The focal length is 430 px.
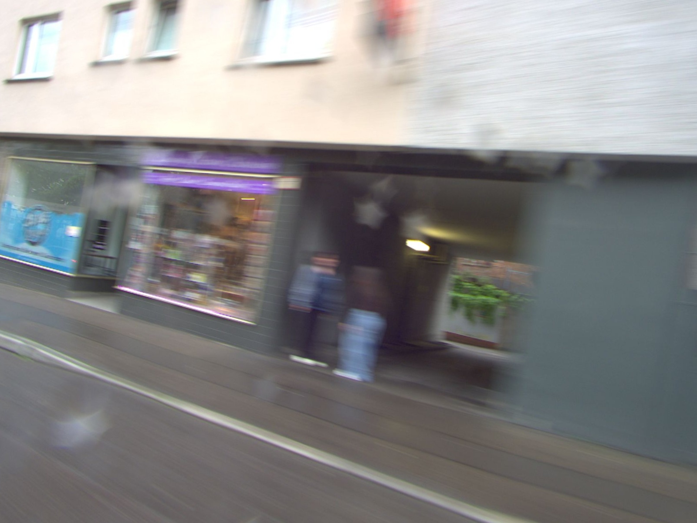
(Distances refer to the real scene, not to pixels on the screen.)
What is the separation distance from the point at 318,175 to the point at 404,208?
2.89 m

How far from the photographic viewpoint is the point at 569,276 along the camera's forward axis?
5.12 meters

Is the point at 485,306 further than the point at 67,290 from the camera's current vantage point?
Yes

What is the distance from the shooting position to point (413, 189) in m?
7.85

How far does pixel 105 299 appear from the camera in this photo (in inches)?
380

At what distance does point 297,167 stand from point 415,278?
273 inches

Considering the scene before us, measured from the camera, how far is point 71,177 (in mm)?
12031

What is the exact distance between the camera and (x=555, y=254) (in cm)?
525

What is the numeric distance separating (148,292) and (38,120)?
478 cm

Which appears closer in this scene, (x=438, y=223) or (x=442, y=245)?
(x=438, y=223)

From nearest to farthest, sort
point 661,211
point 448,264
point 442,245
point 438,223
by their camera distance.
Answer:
point 661,211, point 438,223, point 442,245, point 448,264

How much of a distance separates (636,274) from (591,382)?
1.26m

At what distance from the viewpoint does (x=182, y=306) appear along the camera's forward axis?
784 cm

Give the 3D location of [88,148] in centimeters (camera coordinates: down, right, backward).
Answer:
(-232, -558, -910)

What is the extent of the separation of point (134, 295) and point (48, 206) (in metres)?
5.81

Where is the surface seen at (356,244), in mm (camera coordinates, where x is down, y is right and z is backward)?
(-340, 153, -9177)

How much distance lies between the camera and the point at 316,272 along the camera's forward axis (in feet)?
22.4

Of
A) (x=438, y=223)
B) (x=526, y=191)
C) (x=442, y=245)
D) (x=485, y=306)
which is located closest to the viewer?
(x=526, y=191)

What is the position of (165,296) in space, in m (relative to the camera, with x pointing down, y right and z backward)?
(0.66, -3.58, -8.29)

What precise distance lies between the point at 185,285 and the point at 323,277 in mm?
3309

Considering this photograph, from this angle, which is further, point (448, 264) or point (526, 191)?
point (448, 264)

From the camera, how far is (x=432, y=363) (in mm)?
10725

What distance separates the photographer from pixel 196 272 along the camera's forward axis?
30.1 feet
